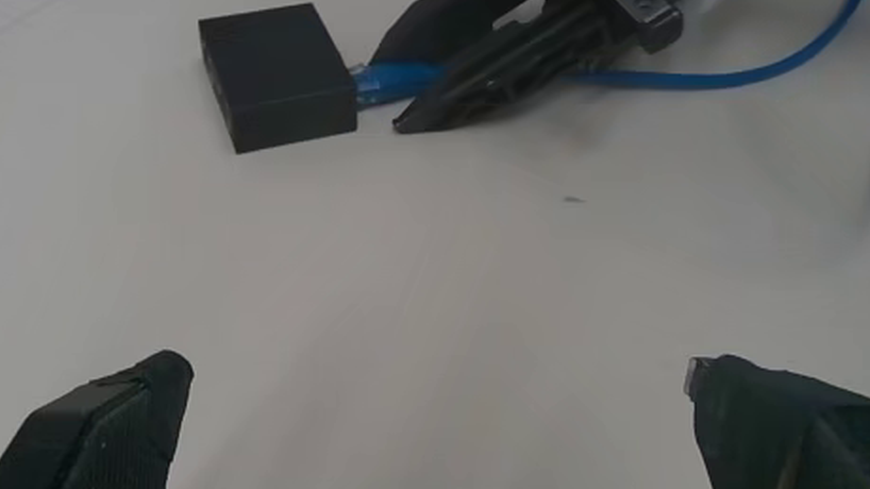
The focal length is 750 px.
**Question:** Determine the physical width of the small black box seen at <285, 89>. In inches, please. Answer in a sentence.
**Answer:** The real-world width of the small black box seen at <285, 89> is close to 1.8 in.

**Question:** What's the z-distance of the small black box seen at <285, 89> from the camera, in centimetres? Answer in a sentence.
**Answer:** The camera sees the small black box seen at <285, 89> at a depth of 24.6 cm.

